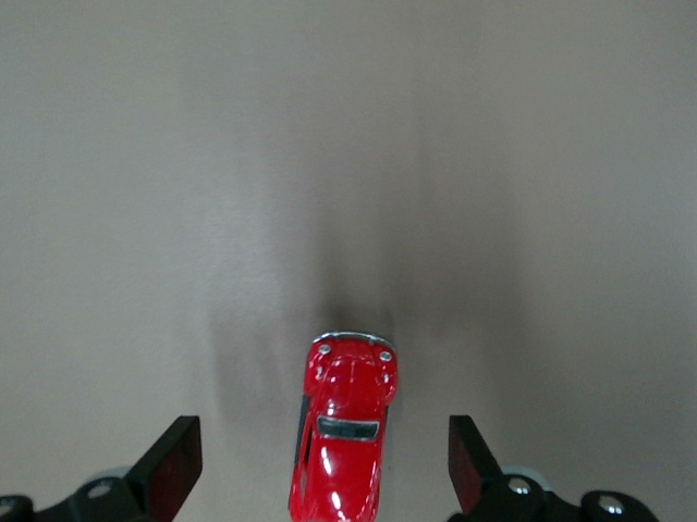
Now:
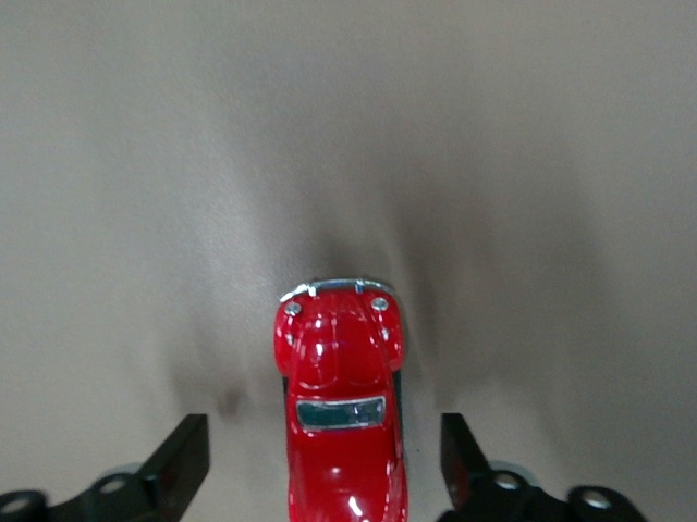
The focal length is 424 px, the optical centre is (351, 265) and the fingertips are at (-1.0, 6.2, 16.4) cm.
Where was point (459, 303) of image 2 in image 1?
[432, 357]
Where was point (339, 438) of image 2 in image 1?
[344, 447]
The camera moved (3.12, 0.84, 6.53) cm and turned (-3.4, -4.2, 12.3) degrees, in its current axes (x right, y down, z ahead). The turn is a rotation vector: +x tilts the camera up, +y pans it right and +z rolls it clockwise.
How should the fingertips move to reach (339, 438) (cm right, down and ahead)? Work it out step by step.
Same point in image 1: (344, 447)
Lens distortion: small
Without the rotation = (344, 447) rotated by (3.4, 4.2, -12.3) degrees = (410, 413)
Parallax in x = 410 − 339 = 71 px
Pixels from centre = 410 − 351 = 59 px
Depth = (focal length × move right − pixels from centre × move ahead) / parallax = (424 × 3.12 − 59 × 6.53) / 71 = (1322.88 − 385.27) / 71 = 937.61 / 71 = 13.2 cm
Right of the camera = (x − centre x) × depth / focal length = (339 − 351) × 13.2 / 424 = -0.4 cm
Down from the camera = (y − centre y) × depth / focal length = (438 − 265) × 13.2 / 424 = 5.4 cm
Offset = (right, down, depth) − fingertips = (-0.4, 5.4, 13.2) − (-1.0, 6.2, 16.4) = (0.6, -0.8, -3.2) cm
Between the fingers? maybe
